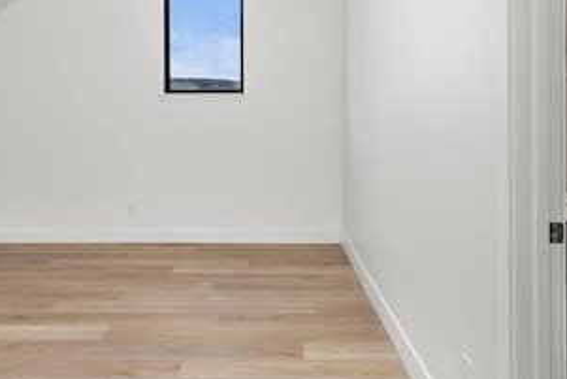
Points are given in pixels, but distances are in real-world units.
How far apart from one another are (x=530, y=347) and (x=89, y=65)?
4.42 m

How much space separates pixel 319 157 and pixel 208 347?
2572mm

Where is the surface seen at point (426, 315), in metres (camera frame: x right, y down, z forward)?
(0.52, 0.45, 2.25)

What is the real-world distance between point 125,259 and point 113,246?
1.68 ft

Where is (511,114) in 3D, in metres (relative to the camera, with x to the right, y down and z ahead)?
(0.54, -0.18, 1.43)

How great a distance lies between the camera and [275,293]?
3.71 m

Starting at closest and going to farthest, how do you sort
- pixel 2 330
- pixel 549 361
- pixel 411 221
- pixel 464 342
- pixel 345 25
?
1. pixel 549 361
2. pixel 464 342
3. pixel 411 221
4. pixel 2 330
5. pixel 345 25

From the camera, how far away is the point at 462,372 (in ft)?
6.10

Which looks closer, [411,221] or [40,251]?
[411,221]

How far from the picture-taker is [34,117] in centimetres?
503

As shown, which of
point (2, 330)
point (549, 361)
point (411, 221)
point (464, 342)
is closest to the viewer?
point (549, 361)

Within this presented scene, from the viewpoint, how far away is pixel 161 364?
2629 millimetres

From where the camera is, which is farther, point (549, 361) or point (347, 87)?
point (347, 87)

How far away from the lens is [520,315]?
1462mm

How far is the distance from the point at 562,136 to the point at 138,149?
13.6 ft

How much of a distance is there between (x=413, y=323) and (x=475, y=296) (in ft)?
2.55

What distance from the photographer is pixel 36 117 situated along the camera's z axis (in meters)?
5.03

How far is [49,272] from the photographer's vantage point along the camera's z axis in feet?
13.8

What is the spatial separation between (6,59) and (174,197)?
6.07 ft

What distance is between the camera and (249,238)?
17.0 feet

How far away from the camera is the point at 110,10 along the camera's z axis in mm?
4970

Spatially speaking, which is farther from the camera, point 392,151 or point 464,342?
point 392,151

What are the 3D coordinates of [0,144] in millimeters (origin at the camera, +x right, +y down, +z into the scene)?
(-2419, -393, 5044)
